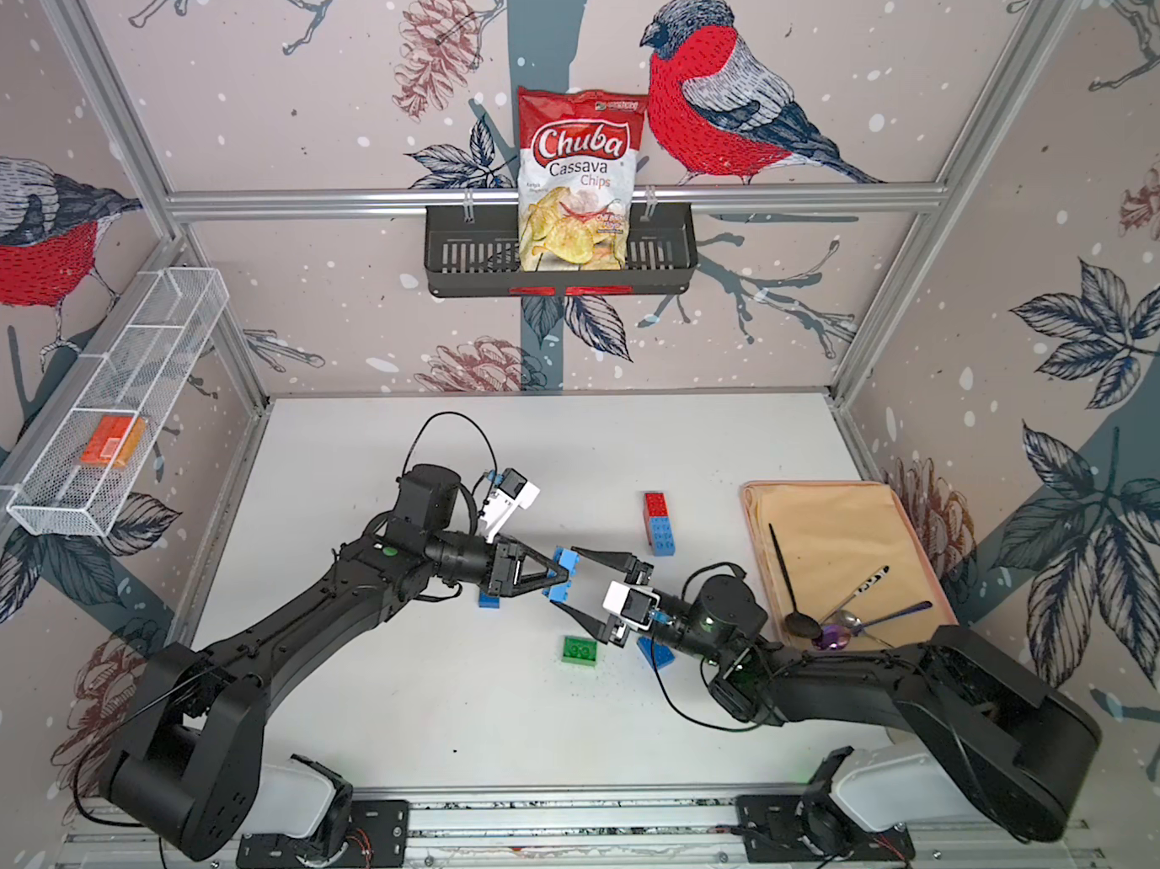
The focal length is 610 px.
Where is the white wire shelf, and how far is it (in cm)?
(114, 400), 79.9 cm
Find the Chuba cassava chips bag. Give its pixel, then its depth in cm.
(579, 149), 86.3 cm
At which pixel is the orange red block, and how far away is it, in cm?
(112, 442), 72.5 cm
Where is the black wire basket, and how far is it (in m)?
(471, 250), 0.963 m
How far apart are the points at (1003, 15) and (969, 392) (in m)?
0.498
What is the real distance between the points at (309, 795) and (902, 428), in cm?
109.5
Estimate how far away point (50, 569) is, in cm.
74.3
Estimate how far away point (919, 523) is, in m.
1.051
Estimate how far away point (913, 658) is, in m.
0.504
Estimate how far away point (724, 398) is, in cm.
125.1
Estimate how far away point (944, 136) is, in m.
0.908
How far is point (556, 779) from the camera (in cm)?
79.8
